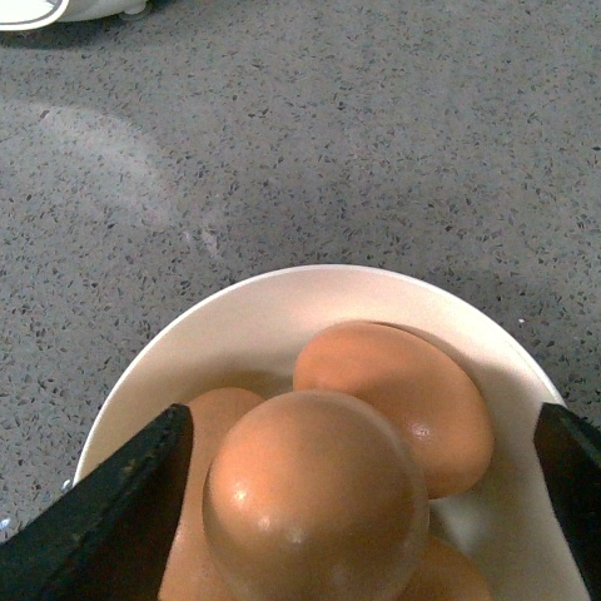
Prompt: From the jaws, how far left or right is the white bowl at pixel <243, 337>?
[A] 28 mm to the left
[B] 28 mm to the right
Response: A

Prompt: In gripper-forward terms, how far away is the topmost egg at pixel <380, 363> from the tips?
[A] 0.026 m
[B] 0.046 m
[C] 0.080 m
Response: A

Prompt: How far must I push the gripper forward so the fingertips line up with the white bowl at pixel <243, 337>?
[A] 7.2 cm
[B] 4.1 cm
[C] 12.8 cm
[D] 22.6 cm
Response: B

